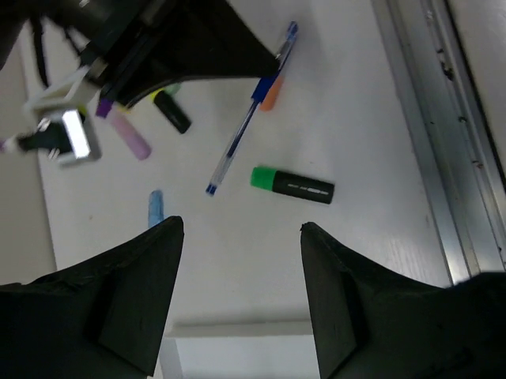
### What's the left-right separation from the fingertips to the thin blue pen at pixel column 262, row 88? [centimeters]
1.3 centimetres right.

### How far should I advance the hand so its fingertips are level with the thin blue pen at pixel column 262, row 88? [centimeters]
13.7 centimetres.

